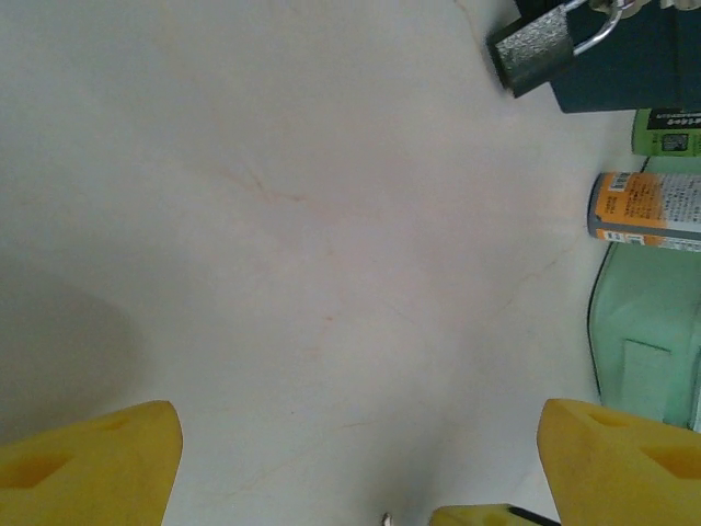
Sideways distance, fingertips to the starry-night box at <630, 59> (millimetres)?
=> 128 mm right, roughly.
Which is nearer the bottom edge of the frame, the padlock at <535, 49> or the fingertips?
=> The fingertips are closer to the bottom edge than the padlock at <535, 49>.
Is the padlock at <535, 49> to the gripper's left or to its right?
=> I'm going with right.
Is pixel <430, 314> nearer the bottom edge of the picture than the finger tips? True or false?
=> False.
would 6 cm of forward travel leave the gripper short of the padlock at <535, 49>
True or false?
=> true
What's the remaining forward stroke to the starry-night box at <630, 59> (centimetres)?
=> 15.3 cm.
